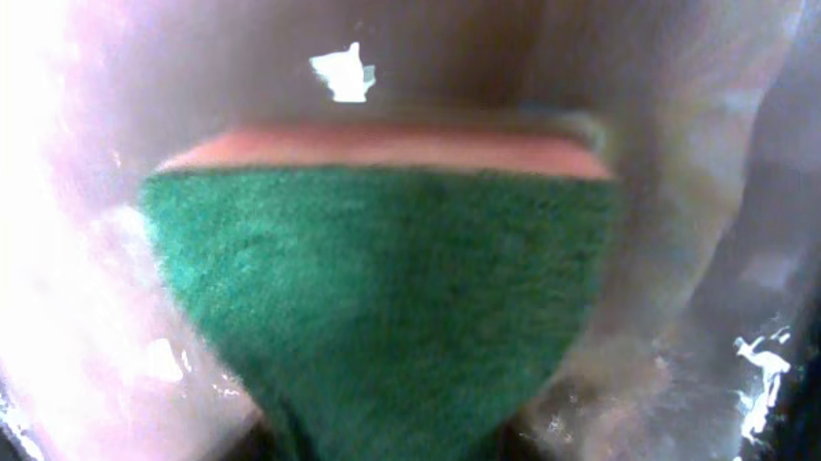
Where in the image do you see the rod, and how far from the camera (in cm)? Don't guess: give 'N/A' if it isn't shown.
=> N/A
For the fingertips to meet the green sponge seen at column 386, row 275, what sideways, vertical and forward/back shift is required? (Unit: cm) A rough figure will do. Don't guess: give 'N/A' if it isn't shown.
=> 0 cm right, 4 cm up, 1 cm back.
